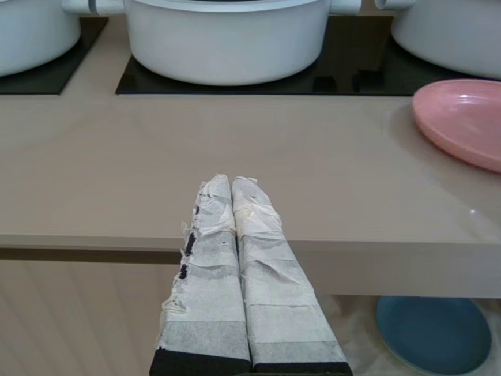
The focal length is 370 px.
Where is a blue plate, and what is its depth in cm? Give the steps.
Pixel: (435, 330)
Edges: (381, 335), (491, 339)
Size in pixels = √((491 - 381)² + (339 - 335)²) = 110 px
Actual size ≈ 18.2 cm
Depth = focal length · actual size / size in pixels = 370 · 18.2 / 110 = 61.2 cm
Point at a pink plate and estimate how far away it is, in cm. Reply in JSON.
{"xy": [491, 121], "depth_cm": 44.7}
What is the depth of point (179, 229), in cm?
31.8
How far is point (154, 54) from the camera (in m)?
0.51
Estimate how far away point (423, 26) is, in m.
0.54
